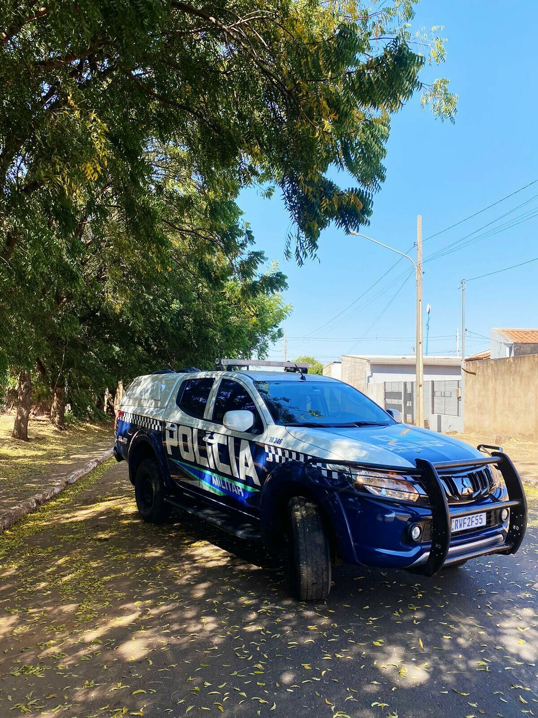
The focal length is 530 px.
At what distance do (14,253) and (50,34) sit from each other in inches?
124

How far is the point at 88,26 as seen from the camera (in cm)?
458

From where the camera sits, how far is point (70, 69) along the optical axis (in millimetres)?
6242

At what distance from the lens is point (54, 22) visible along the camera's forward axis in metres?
4.48

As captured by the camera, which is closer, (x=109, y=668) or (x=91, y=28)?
(x=109, y=668)

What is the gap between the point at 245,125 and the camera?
682cm

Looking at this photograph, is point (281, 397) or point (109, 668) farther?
point (281, 397)

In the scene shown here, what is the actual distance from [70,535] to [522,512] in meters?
5.13

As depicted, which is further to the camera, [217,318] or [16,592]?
[217,318]

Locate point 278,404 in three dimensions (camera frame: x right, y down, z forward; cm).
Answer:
(9, 44, 520)

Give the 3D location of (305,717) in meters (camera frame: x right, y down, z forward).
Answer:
(0.19, 1.91, 2.85)

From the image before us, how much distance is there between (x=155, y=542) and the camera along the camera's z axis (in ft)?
20.1

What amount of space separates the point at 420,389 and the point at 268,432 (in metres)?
16.1

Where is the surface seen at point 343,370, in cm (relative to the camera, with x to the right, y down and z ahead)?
(851, 131, 6125)

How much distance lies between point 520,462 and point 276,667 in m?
10.4

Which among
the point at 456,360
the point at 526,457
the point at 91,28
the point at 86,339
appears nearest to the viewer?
the point at 91,28

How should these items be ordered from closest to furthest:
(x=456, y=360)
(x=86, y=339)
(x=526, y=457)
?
(x=526, y=457) < (x=86, y=339) < (x=456, y=360)

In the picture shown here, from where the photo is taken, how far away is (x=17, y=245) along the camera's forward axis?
7539 mm

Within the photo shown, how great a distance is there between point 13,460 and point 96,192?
7.67 metres

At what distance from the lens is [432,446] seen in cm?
441

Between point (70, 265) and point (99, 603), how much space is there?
5.02 metres

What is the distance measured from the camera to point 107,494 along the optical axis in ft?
30.5

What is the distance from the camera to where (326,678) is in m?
3.20
